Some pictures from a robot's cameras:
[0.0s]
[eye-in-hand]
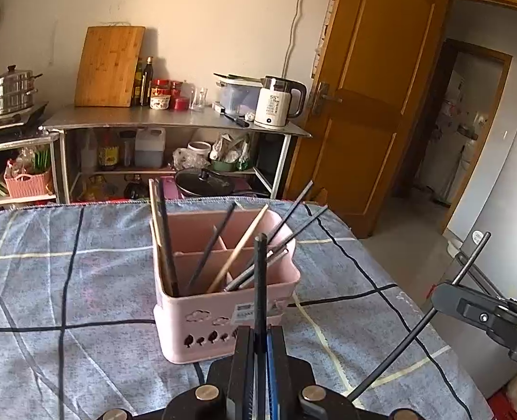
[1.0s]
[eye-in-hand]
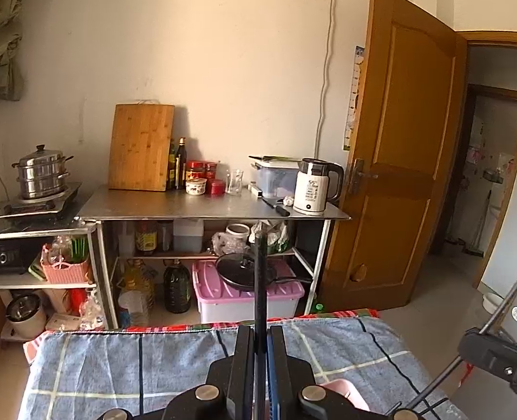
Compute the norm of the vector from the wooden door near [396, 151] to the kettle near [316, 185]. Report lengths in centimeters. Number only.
55.5
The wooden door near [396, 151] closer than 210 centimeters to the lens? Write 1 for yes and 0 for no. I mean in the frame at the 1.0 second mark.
1
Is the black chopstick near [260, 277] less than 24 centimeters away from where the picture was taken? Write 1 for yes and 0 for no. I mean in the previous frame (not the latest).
1
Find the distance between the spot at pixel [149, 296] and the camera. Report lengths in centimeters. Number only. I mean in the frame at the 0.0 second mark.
37.5
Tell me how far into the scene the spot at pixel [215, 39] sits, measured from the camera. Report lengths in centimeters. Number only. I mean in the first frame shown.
142.2
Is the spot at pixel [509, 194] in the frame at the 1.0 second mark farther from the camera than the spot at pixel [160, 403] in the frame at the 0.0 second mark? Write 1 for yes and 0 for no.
1
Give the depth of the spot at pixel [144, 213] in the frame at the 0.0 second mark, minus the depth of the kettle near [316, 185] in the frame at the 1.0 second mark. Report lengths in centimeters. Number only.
-73.7
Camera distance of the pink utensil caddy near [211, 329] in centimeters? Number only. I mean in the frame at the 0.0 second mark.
29.6
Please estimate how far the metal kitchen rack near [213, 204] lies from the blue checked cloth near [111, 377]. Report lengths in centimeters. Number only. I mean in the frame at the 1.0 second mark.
97.9
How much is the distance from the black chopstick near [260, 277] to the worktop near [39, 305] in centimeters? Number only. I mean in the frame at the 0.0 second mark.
36.6
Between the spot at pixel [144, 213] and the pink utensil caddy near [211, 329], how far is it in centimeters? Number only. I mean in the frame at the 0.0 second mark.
32.7
